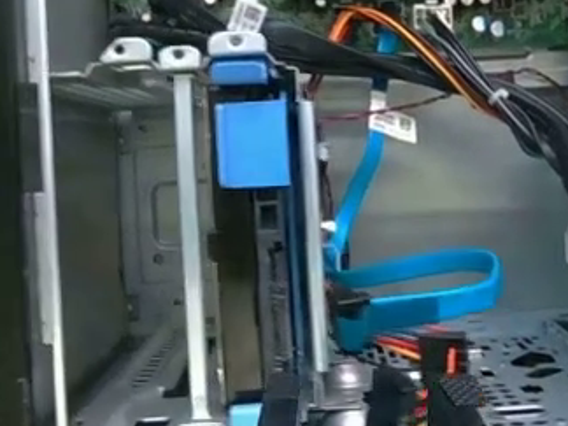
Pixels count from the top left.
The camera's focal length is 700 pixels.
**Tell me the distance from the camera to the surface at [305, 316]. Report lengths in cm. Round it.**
Roughly 23 centimeters

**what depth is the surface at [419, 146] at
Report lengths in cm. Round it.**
Roughly 37 centimeters

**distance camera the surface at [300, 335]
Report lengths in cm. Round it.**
Roughly 23 centimeters

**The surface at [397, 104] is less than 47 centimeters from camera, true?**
Yes

